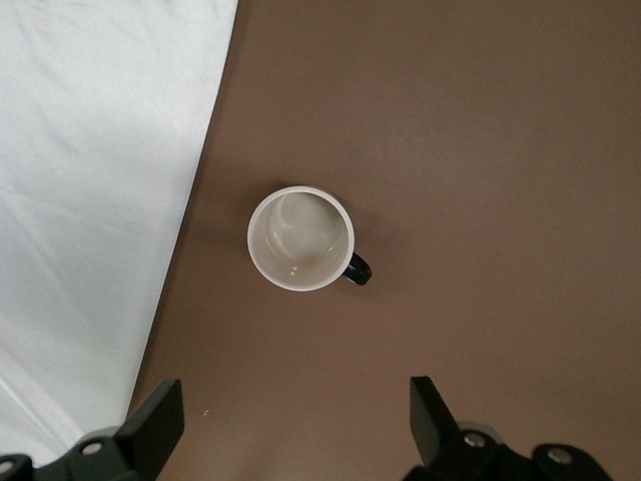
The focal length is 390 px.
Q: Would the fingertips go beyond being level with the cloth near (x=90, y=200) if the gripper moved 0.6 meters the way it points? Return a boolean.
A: True
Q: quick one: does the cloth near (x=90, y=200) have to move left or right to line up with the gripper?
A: Right
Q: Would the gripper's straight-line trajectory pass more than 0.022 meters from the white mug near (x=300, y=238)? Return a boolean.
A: True
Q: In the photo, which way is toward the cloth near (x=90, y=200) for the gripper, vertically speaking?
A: Up
